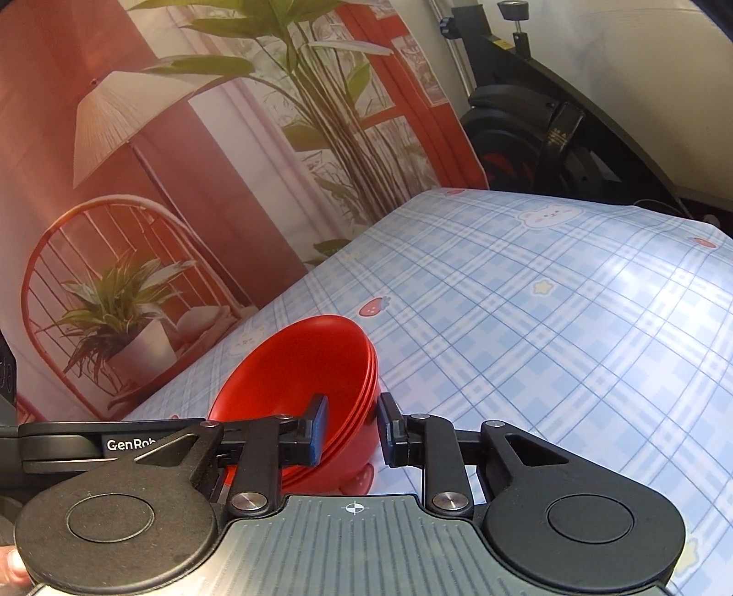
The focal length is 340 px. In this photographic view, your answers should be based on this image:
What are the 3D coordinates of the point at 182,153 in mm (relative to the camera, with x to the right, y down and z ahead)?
(-257, -251, 425)

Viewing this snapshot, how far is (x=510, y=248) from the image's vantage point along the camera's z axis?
258mm

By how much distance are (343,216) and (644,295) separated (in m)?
0.476

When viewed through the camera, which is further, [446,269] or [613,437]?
[446,269]

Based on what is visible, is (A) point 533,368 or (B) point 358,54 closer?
(A) point 533,368

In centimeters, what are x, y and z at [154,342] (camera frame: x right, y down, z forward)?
(-34.7, 3.8, 52.8)

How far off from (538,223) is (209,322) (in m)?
0.515

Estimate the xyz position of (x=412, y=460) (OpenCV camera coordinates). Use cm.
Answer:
(1.7, 4.1, 9.3)

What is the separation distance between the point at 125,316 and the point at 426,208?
506 millimetres

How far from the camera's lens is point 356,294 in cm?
33.5

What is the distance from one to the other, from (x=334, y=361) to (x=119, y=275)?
474mm

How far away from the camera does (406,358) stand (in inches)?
9.20

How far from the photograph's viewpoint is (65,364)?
478 millimetres

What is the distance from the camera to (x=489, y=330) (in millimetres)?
209

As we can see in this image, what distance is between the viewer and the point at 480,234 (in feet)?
0.971

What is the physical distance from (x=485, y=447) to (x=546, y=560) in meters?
0.045

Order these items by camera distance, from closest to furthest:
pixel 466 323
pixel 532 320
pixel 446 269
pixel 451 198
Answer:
pixel 532 320
pixel 466 323
pixel 446 269
pixel 451 198

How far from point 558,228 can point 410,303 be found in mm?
145

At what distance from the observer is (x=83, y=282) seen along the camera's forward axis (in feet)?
1.448

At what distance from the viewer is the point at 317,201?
531mm

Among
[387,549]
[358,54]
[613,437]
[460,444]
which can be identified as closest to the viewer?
[387,549]

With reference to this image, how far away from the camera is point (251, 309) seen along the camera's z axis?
22.88 inches

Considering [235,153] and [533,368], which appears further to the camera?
[235,153]
